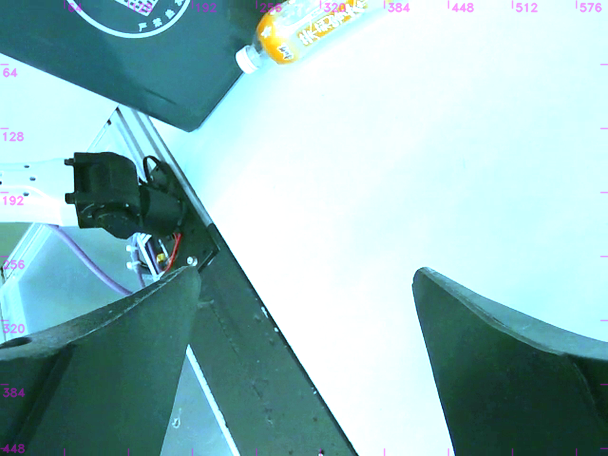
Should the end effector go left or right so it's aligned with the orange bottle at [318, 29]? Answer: right
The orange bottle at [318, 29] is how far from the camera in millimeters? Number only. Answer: 416
